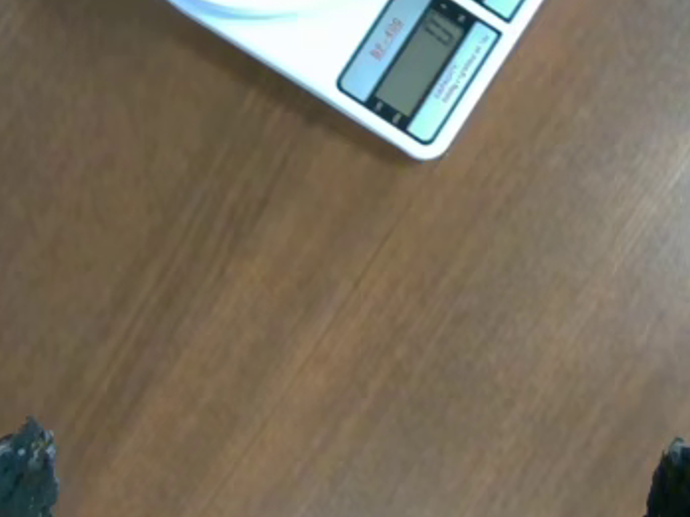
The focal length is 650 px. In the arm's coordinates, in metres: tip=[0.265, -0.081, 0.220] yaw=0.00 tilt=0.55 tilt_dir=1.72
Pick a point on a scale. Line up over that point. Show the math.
Scale: pixel (385, 12)
Spot straight below the gripper: (402, 354)
Error right in the image ≈ -0.008 m
Error up in the image ≈ 0.167 m
Image right, in the arm's axes = (cos(yaw), sin(yaw)) = (cos(0.00), sin(0.00)) = (1.000, 0.000)
Image up, in the arm's axes = (-sin(yaw), cos(yaw)) = (0.000, 1.000)
Move = error right × image right + error up × image up = -0.008 × (1.000, 0.000) + 0.167 × (0.000, 1.000) = (-0.008, 0.167) m
Target = tip + move = (0.265, -0.081) + (-0.008, 0.167) = (0.257, 0.086) m
Distance to move = √((-0.008)² + 0.167²) = 0.167 m
Lined up to begin with (within 0.02 m)? 0.167 ≥ 0.02, so no
